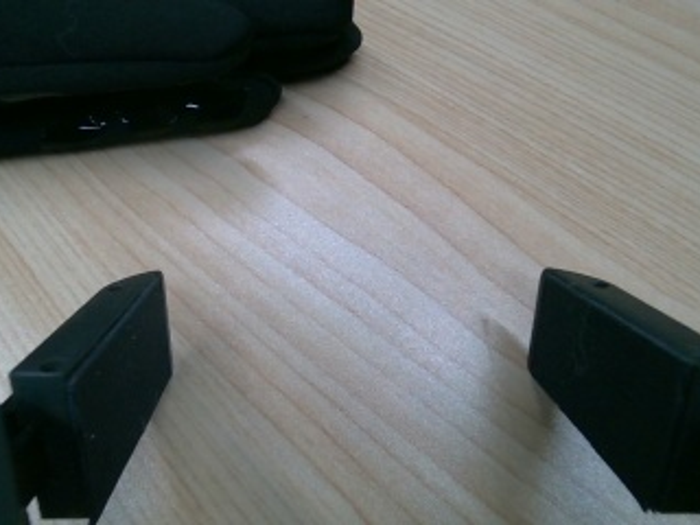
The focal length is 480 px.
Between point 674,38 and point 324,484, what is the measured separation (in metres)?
0.179

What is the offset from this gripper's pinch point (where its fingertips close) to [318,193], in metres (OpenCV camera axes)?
(-0.007, -0.025, 0.012)

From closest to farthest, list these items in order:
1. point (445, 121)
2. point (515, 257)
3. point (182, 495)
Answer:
point (182, 495) < point (515, 257) < point (445, 121)

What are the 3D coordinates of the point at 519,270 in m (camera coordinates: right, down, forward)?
(0.040, 0.002, 0.119)

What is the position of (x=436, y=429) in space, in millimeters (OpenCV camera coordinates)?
(17, 34, 98)

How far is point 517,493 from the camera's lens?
3.71 inches

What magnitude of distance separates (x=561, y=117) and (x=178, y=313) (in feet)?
0.398

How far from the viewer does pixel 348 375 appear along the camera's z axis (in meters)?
0.102

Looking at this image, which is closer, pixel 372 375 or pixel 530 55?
pixel 372 375

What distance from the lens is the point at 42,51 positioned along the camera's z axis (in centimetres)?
11.0

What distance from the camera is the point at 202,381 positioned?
9.9 centimetres

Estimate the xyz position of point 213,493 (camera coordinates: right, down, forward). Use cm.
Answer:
(-2.6, 4.4, 8.9)

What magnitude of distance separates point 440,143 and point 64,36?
0.101 m

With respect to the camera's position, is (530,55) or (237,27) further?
(530,55)

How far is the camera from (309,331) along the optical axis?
10.6 cm

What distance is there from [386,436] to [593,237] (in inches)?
2.89

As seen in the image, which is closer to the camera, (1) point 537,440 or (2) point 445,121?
(1) point 537,440

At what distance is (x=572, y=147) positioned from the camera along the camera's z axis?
0.458 ft

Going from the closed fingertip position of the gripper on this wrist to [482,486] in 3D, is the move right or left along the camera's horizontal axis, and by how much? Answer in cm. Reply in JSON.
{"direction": "right", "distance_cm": 2.7}

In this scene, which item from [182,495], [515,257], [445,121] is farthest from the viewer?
[445,121]

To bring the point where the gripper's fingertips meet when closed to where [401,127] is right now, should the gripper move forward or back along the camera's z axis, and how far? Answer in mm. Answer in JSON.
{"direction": "forward", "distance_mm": 26}

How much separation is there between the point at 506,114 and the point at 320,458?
109 millimetres

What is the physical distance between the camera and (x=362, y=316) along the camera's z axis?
10.9 cm

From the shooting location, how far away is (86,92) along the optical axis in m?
0.117

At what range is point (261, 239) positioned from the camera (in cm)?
11.7

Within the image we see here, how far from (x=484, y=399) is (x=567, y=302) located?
32 mm

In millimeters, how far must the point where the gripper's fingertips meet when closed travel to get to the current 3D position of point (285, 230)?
22
